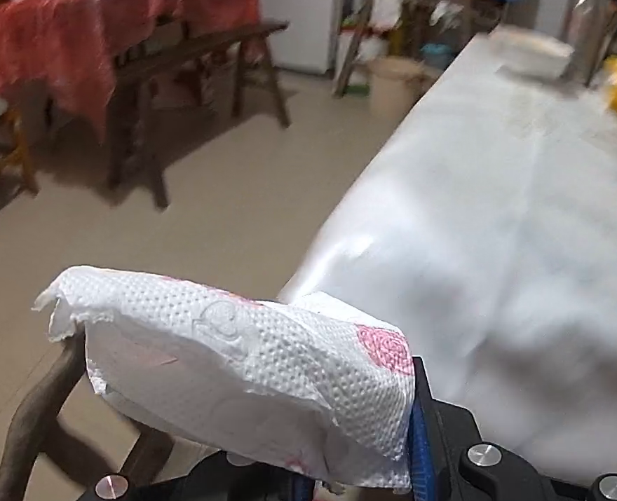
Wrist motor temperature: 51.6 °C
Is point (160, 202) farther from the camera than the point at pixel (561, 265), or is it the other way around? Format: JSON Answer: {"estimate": "point (160, 202)"}
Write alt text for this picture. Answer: A gripper holds a folded, pink-printed paper towel beside a table covered in white, with a wooden bench in the background.
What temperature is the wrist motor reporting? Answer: The wrist motor is reporting 51.6 °C.
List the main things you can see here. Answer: Paper towel, gripper, white-covered table, red tablecloth, wooden bench, bowl, bucket-like container.
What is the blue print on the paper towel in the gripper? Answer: The print is pink, not blue.
